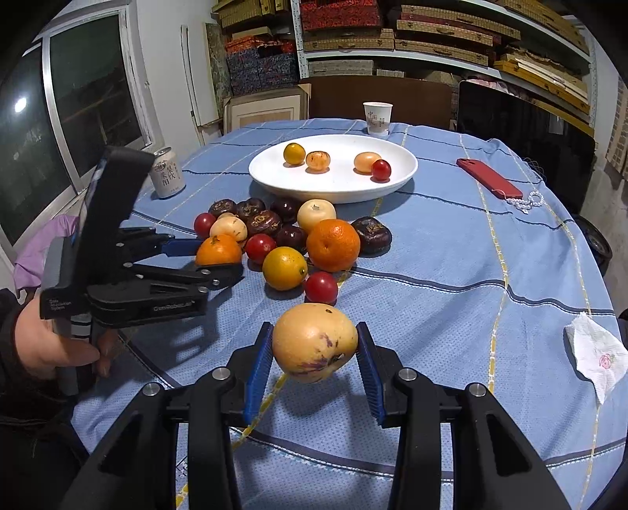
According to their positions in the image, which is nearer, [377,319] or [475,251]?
[377,319]

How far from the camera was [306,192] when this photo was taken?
25.8cm

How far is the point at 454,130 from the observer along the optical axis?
3.366 ft

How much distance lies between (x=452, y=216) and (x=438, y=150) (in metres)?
0.284

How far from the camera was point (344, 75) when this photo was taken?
1.060m

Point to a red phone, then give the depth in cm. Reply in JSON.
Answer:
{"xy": [489, 179], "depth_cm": 33.3}

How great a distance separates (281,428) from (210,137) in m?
1.814

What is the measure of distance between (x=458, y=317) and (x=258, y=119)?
1.614 m

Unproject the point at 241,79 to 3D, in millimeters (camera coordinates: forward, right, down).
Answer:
(1295, -538, -1359)

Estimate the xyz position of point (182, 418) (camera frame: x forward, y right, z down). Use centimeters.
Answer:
(6.1, -4.5, 5.1)

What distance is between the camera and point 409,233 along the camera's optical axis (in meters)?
0.253

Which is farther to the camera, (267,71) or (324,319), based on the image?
(267,71)

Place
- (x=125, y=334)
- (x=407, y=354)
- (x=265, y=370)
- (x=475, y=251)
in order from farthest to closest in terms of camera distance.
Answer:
(x=475, y=251), (x=125, y=334), (x=407, y=354), (x=265, y=370)

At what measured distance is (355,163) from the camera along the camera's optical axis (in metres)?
0.346

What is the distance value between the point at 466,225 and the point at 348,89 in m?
1.289

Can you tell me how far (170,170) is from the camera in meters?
0.363

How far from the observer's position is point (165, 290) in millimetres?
137

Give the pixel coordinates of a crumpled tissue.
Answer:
[595, 355]

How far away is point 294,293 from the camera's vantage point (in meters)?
0.208
